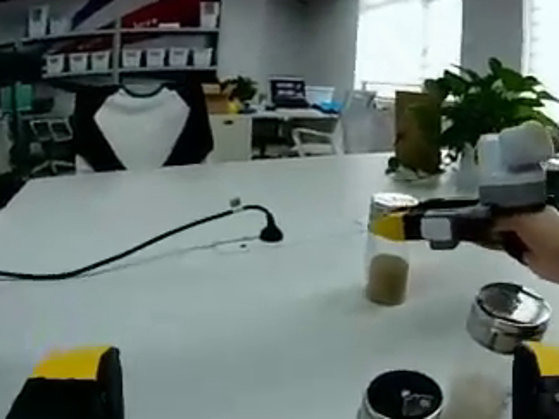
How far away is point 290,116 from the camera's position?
9.993 feet

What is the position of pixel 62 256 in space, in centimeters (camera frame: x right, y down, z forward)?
(-33.4, 7.4, 48.4)

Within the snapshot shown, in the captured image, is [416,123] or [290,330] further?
[416,123]

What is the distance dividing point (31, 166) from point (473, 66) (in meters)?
4.879

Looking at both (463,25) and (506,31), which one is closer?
(506,31)

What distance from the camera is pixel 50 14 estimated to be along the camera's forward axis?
3797 mm

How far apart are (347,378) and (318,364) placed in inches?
1.23

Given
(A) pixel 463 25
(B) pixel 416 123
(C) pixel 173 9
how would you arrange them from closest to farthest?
(B) pixel 416 123 < (A) pixel 463 25 < (C) pixel 173 9

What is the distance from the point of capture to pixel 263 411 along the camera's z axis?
0.257 metres

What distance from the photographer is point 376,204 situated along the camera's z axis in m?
0.377

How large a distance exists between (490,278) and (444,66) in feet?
9.866

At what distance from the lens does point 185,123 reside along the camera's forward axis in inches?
45.11

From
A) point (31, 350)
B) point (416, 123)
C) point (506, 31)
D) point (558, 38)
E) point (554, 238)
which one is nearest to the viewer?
point (554, 238)

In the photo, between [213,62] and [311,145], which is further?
[213,62]

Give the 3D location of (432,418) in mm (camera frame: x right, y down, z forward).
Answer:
(74, 108, 152)

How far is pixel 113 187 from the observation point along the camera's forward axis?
0.846m

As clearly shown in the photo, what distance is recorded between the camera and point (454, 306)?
1.283ft

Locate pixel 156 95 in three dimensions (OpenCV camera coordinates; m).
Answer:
(-0.417, -0.370, 1.119)

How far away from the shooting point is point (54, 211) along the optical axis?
2.178 feet

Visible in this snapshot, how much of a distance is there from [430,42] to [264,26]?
2755 mm

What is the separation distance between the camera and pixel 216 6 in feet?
14.630

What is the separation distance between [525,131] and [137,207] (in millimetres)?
677

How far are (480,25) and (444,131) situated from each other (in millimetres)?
2211
